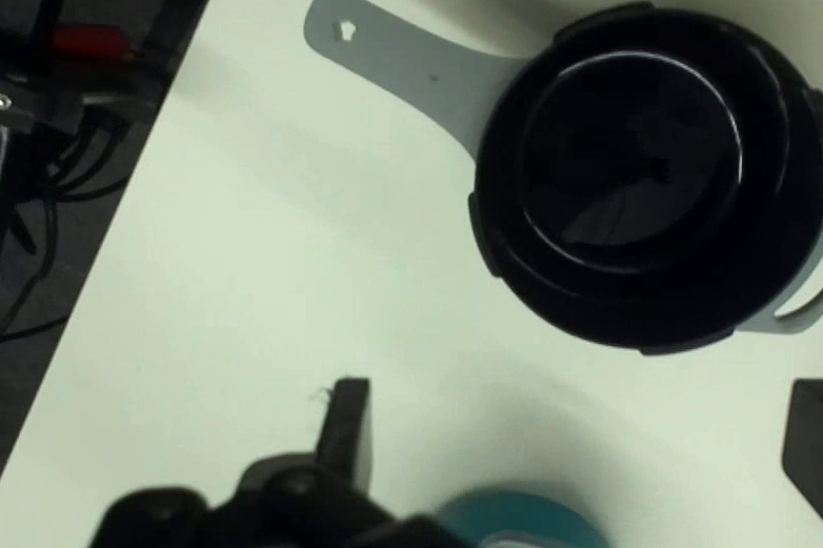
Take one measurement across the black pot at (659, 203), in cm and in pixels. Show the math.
Actual size ≈ 10.8 cm
Opposite edges: (577, 334), (593, 15)
Apparent size = √((593 − 577)² + (334 − 15)²) = 319 px
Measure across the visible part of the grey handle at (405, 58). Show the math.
Actual size ≈ 7.2 cm
Opposite edges: (309, 7), (495, 106)
Apparent size = √((495 − 309)² + (106 − 7)²) = 211 px
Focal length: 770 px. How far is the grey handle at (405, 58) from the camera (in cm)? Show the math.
Distance from the camera = focal length × actual size ÷ apparent size = 770 × 7.2 ÷ 211 = 26.3 cm
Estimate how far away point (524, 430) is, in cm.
38.2
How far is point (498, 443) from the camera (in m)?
0.386
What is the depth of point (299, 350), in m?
0.388
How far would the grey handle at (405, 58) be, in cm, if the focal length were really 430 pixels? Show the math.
Distance from the camera = focal length × actual size ÷ apparent size = 430 × 7.2 ÷ 211 = 14.7 cm
